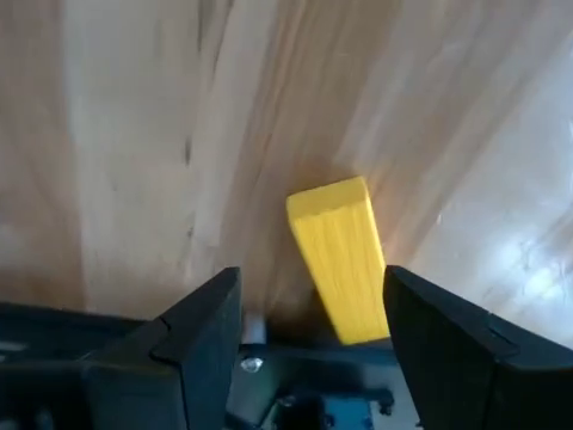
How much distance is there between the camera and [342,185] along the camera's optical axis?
0.143m

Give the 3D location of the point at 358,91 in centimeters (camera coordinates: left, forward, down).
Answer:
(-2.3, 12.5, -4.0)

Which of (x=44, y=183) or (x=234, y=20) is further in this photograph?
(x=44, y=183)

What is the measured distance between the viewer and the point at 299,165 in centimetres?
14.4

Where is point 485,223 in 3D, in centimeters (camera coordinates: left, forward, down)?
(-8.6, 16.9, 0.4)

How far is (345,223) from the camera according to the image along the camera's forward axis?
0.464 feet

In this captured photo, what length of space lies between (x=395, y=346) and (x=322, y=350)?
10.4 cm

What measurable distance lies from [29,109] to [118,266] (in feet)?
0.255

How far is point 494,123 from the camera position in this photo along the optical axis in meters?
0.136

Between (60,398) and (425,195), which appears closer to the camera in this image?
(60,398)

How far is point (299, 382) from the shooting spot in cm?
19.7

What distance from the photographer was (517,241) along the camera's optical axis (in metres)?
0.177

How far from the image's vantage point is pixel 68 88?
11.7 centimetres

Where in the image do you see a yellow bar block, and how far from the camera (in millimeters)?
[342,258], 154 millimeters

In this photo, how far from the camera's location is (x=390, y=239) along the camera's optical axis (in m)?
0.173

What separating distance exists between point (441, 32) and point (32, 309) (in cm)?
21.3

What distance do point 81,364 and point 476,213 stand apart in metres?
0.163

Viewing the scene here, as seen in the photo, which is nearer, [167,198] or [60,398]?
[60,398]
